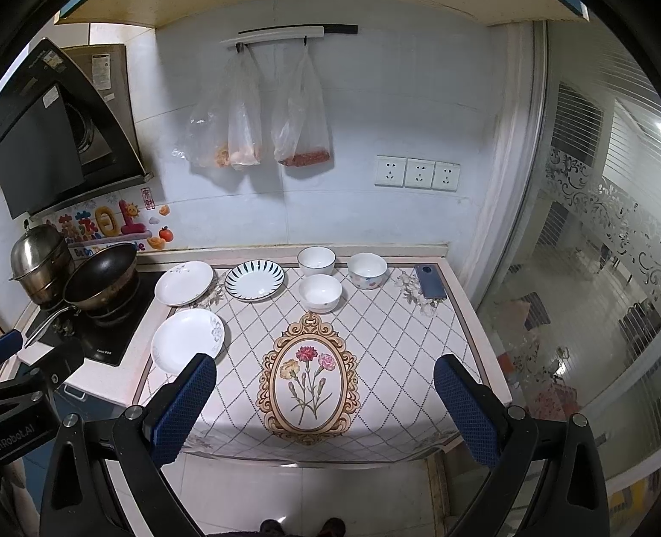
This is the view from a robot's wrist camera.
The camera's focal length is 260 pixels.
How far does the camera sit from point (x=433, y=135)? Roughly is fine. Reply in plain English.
Roughly 0.64m.
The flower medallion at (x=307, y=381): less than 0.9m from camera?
yes
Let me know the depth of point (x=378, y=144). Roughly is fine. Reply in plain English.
Somewhere near 0.67m.
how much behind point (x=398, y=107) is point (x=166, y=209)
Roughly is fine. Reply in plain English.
by 0.15m
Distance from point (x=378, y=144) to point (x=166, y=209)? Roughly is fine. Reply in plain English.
0.70m or so.
